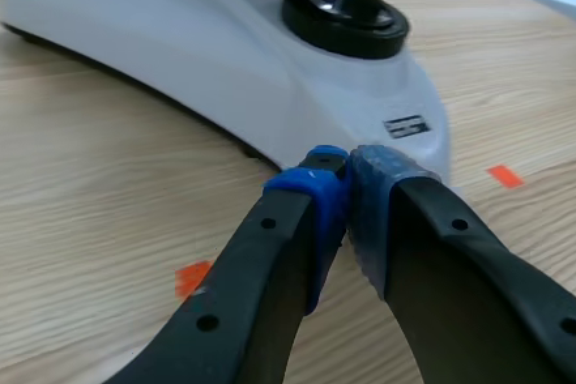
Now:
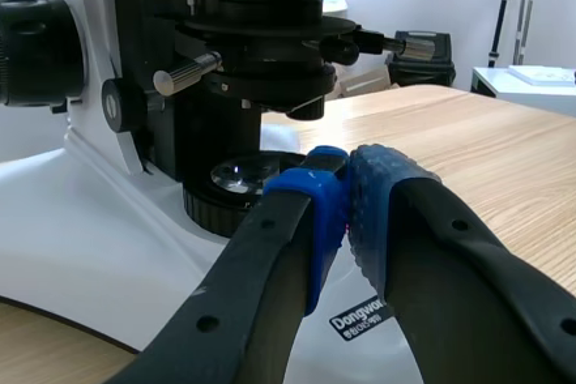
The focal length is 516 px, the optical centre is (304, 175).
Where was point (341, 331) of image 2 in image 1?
[391, 131]
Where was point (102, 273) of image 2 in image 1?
[201, 57]
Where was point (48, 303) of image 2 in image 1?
[143, 75]
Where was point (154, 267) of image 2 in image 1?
[250, 59]
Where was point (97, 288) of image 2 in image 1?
[193, 69]
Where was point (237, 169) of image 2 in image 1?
out of view
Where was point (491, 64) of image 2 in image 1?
out of view
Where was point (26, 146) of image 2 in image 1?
out of view
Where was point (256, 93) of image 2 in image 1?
out of view
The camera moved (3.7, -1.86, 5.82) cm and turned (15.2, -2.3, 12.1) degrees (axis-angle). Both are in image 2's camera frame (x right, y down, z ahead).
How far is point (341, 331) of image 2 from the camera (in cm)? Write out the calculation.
Same point in image 1: (391, 131)
Lens distortion: small
Without the rotation = (391, 131) rotated by (-15.2, 2.3, -12.1) degrees = (416, 248)
Disparity in y = 248 - 331 = -83 px
Pixels from centre = 248 - 175 = 73 px
Depth = (focal length * move down - pixels from centre * move ahead) / disparity = (516 * (-1.86) - 73 * 5.82) / (-83) = (-959.76 - 424.86) / (-83) = -1384.62 / (-83) = 16.7 cm
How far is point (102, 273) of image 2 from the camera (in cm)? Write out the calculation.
Same point in image 1: (201, 57)
Lens distortion: small
Without the rotation = (201, 57) rotated by (-15.2, 2.3, -12.1) degrees = (217, 217)
Disparity in x = 217 - 102 = 115 px
Pixels from centre = 217 - 304 = -87 px
Depth = (focal length * move right - pixels from centre * move ahead) / disparity = (516 * 3.7 - (-87) * 5.82) / 115 = (1909.2 - (-506.34)) / 115 = 2415.54 / 115 = 21.0 cm
